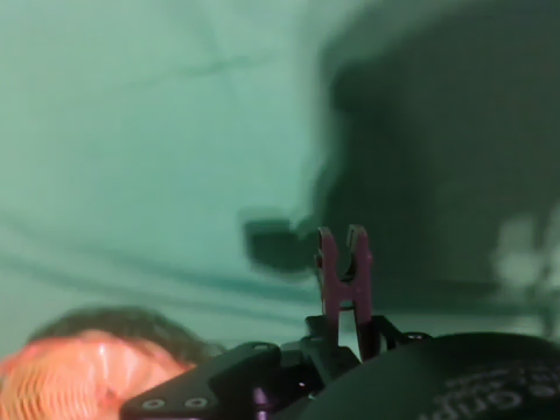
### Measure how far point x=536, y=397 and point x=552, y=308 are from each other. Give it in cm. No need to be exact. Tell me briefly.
distance from point x=536, y=397 to point x=552, y=308 is roughly 26cm

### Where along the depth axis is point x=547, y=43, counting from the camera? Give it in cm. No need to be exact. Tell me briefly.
Point x=547, y=43 is at a depth of 26cm.

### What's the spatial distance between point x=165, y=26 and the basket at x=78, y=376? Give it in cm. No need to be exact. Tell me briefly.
Measured point to point, point x=165, y=26 and the basket at x=78, y=376 are 20cm apart.

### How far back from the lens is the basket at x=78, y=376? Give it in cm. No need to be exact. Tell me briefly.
The basket at x=78, y=376 appears at a camera distance of 31cm.

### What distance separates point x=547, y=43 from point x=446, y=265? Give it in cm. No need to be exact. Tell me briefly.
Point x=446, y=265 lies at a distance from point x=547, y=43 of about 12cm.

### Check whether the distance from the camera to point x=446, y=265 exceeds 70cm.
no

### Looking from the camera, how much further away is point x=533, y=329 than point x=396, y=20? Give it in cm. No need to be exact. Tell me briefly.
The difference in camera distance, point x=533, y=329 minus point x=396, y=20, is 6cm.

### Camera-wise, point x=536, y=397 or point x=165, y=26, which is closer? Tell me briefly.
Of the two, point x=536, y=397 and point x=165, y=26, the one nearest the camera is point x=536, y=397.

